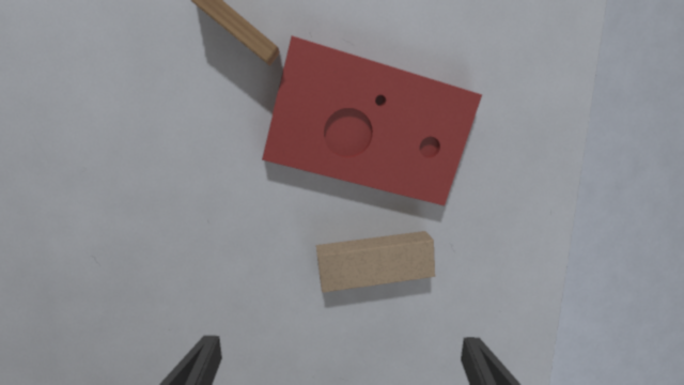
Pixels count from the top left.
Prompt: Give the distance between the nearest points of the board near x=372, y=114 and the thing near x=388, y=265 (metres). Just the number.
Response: 0.022

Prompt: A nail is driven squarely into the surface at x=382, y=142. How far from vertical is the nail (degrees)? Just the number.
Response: 0

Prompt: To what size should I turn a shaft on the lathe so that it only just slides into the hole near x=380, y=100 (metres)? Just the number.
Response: 0.007

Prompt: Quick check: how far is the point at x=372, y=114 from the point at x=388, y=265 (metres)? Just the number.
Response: 0.097

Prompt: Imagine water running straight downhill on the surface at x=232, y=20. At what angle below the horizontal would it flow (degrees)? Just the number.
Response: 0

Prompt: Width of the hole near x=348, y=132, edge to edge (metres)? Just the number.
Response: 0.030

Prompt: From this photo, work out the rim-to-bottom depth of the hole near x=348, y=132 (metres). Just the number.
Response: 0.005

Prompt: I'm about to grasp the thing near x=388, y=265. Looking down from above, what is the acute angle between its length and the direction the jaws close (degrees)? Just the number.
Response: 6

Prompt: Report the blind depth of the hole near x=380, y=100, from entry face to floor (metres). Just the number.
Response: 0.010

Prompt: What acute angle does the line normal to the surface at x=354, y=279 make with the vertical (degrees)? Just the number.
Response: 0

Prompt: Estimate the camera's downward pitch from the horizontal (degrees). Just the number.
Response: 75

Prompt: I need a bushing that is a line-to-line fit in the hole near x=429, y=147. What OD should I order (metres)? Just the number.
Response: 0.013

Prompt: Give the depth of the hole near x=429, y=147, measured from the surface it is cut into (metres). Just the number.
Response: 0.006

